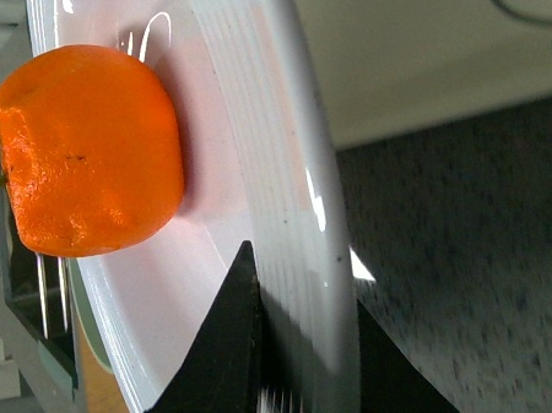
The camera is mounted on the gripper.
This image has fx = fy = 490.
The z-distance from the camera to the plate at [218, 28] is 7.2cm.
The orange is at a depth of 14.2cm.
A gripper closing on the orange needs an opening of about 5.4cm.
